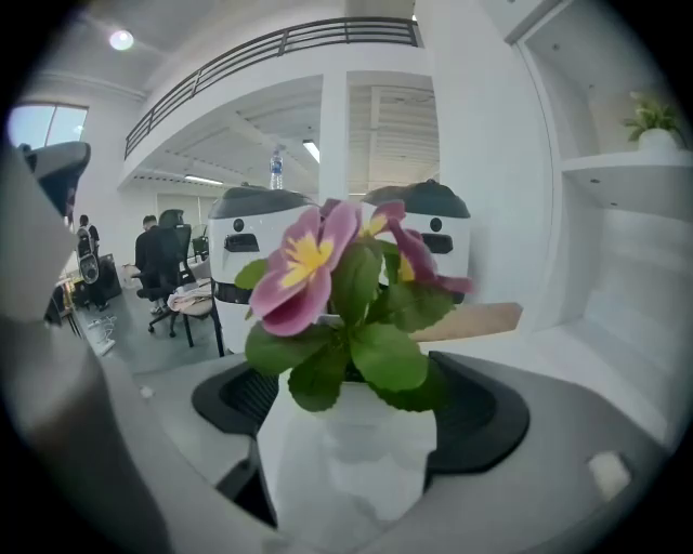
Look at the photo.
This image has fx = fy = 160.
Compute the depth of the spot at pixel <495, 252> in camera coordinates.
(A) 33.3 centimeters (B) 55.5 centimeters
=> B
Given 40 centimeters, is the spot at pixel <293, 215> nearer the camera than that?
(A) Yes (B) No
=> B
How far is the spot at pixel <296, 201> from me, looking through this camera?
(A) 64.6 centimeters (B) 111.0 centimeters (C) 190.8 centimeters (D) 327.9 centimeters
=> A
Measure the spot at pixel <293, 215> to the spot at pixel <432, 160>, straight line.
(A) 250.8 centimeters (B) 378.8 centimeters
=> B
Is the spot at pixel <224, 295> more in the foreground than the spot at pixel <435, 135>?
(A) No (B) Yes
=> B
Give me the depth of the spot at pixel <432, 160>.
(A) 290.8 centimeters (B) 473.6 centimeters (C) 178.5 centimeters
=> A
Range to the spot at pixel <209, 194>?
(A) 388.9 centimeters (B) 183.1 centimeters
=> A
